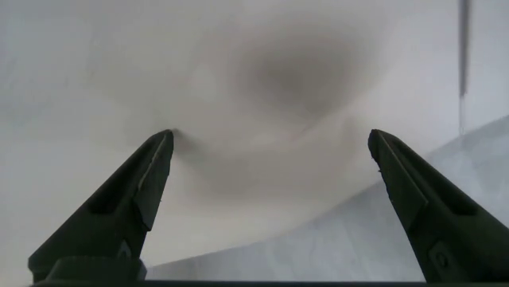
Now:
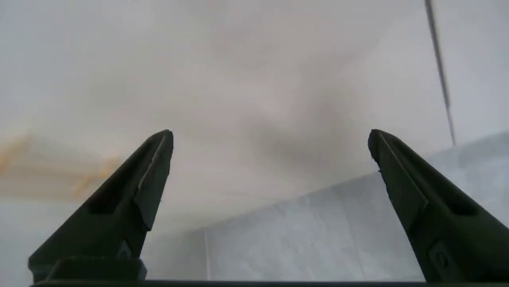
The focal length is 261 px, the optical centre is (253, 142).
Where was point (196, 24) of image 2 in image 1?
out of view
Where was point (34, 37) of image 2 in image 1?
out of view
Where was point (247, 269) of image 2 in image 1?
out of view
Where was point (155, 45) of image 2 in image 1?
out of view
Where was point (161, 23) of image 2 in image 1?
out of view
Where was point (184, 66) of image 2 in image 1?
out of view
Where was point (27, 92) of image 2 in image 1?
out of view
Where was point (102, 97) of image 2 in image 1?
out of view
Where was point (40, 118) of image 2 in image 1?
out of view
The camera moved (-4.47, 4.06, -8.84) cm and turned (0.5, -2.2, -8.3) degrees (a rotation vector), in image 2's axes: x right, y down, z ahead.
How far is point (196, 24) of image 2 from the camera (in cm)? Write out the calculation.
Same point in image 1: out of view, so can't triangulate
Depth ≈ 15.4 cm
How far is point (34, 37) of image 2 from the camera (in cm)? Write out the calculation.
Same point in image 1: out of view, so can't triangulate
Depth ≈ 14.6 cm
